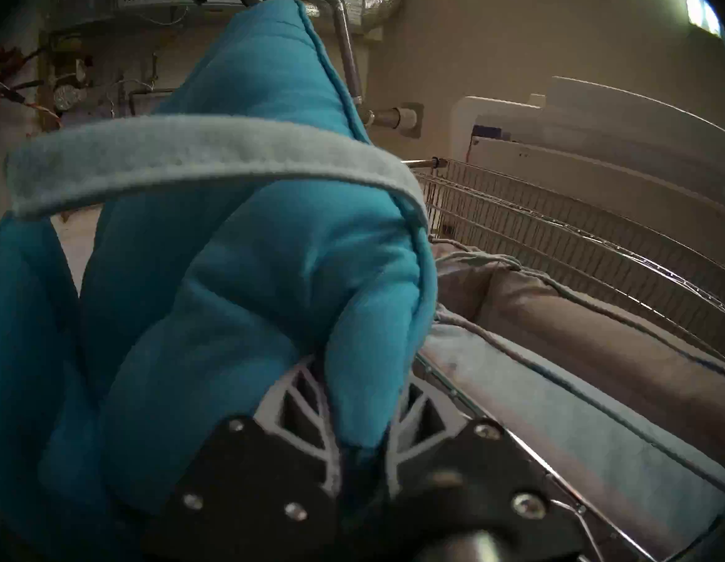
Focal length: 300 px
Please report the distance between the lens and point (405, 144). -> Its depth is about 2.66 m.
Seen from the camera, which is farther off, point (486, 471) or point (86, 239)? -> Point (86, 239), by depth.
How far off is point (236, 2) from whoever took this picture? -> 1.42 m.
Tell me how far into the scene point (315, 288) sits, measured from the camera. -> It's roughly 0.11 m from the lens.
